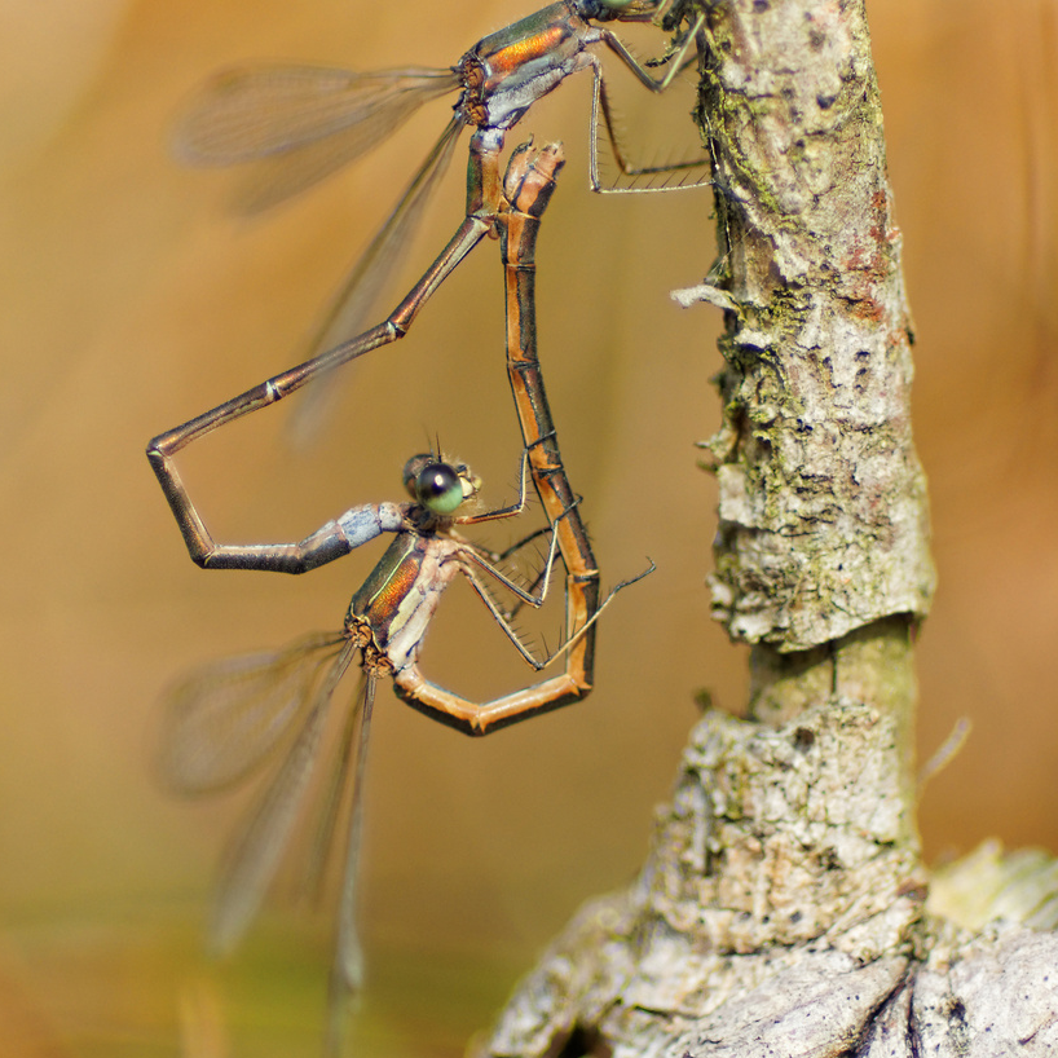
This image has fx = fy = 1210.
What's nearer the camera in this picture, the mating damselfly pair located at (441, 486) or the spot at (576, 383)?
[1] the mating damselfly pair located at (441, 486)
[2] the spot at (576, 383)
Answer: 1
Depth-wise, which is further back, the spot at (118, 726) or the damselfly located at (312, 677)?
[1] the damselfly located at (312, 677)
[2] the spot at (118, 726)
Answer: 2
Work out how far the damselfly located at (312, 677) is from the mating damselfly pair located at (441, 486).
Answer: 1.6 centimeters
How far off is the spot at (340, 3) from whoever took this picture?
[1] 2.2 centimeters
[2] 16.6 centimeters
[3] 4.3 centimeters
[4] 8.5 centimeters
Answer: 4
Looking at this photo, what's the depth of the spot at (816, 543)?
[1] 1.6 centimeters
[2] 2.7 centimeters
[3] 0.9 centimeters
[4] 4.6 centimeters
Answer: 4
